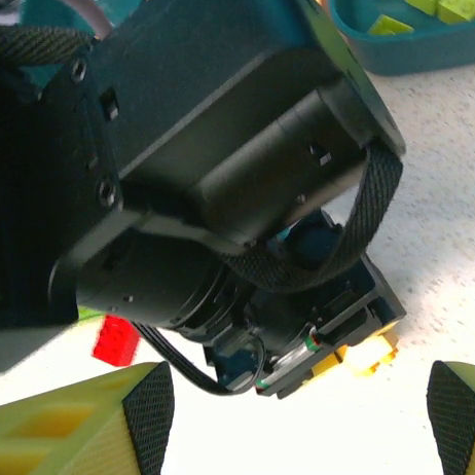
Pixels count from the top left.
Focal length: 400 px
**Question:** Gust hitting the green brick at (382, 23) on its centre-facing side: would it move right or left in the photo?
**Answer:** right

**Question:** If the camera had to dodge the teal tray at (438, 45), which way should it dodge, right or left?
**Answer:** left

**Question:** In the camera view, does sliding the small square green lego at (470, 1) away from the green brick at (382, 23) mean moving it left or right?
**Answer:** right

